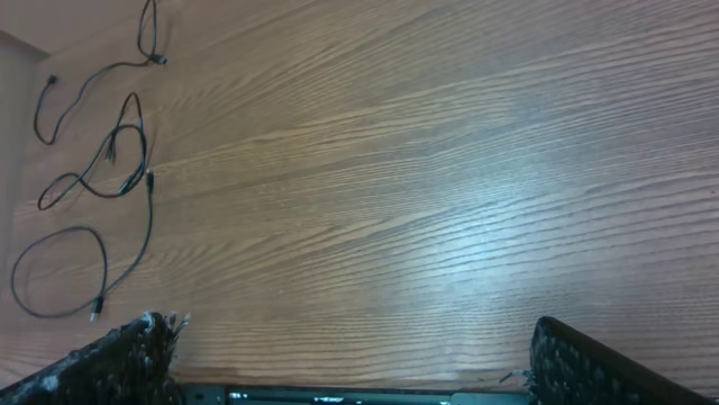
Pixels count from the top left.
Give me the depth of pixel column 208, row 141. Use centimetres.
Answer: Depth: 62.7cm.
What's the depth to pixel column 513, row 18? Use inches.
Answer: It's roughly 17.9in from the lens.
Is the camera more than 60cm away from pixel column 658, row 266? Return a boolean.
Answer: false
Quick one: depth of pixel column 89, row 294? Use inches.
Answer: Approximately 26.5in.
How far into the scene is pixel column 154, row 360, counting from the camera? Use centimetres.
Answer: That's 8.4cm.
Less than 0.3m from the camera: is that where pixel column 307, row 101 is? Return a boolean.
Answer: false
